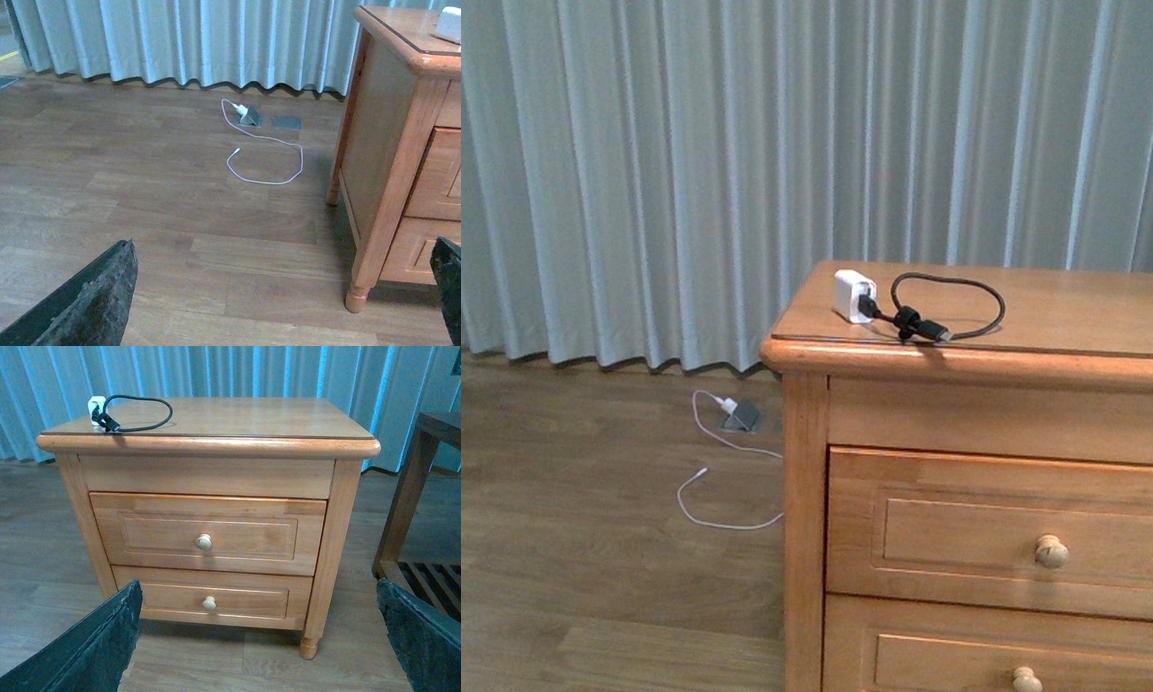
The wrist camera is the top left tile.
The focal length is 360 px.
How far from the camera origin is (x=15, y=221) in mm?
935

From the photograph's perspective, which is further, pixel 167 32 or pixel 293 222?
pixel 167 32

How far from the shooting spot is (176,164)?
3.860 ft

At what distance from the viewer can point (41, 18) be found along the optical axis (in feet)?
5.451

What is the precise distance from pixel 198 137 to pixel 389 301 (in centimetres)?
85.3

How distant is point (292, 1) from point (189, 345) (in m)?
1.415

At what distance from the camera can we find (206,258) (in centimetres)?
83.0

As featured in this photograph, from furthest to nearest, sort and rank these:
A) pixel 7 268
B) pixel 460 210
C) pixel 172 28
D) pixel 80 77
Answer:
pixel 80 77 > pixel 172 28 > pixel 7 268 > pixel 460 210

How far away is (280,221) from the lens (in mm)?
945

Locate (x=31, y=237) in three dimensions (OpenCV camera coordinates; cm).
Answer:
(-48.8, 15.9, 88.5)

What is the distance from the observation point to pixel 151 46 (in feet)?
5.589

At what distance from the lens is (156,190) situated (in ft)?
3.462

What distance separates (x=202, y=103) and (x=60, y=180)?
0.730m

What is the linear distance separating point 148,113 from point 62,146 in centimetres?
37.8

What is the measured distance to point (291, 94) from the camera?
173.8cm

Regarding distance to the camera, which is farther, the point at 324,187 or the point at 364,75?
the point at 324,187

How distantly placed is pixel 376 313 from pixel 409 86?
463 millimetres

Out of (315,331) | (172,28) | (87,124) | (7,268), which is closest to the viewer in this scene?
(315,331)

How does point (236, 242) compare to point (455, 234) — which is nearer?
point (455, 234)

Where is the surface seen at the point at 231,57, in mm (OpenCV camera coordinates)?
(5, -540, 1689)

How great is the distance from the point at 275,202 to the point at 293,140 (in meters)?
0.392

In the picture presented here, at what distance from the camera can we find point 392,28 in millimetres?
532

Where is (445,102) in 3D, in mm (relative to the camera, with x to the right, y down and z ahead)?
(270, -89, 440)
